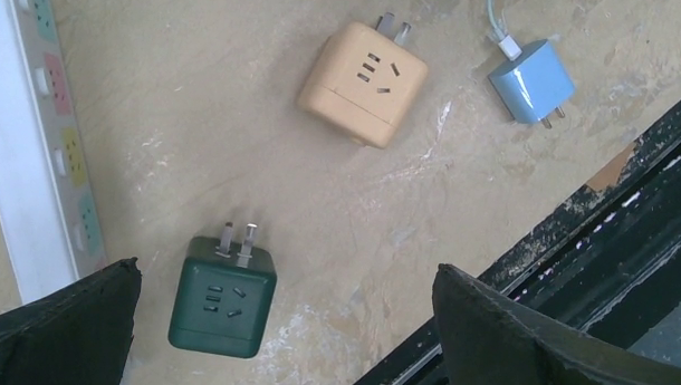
Operator: Where along the depth axis is the tan cube socket @ <364, 84>, counting from the camera, in cm?
Robot: 27.6 cm.
Operator: Along the viewing direction, how far away is the long white power strip @ <9, 112>, in cm?
Robot: 21.7 cm.
Operator: What's the range from the camera to the light-blue charger @ <531, 83>, in cm?
Robot: 33.2 cm.
Operator: So how far away from us is the dark green cube socket @ <222, 297> in this picture, in cm?
Robot: 28.0 cm.
Operator: Tell which is farther away: point <18, 272> or point <163, 373>.
Robot: Point <163, 373>.
Operator: Camera-to-point <492, 142> range, in cm?
Robot: 36.4 cm.
Operator: Need depth of point <390, 252> from the camera. Give it in cm.
Robot: 36.1 cm.
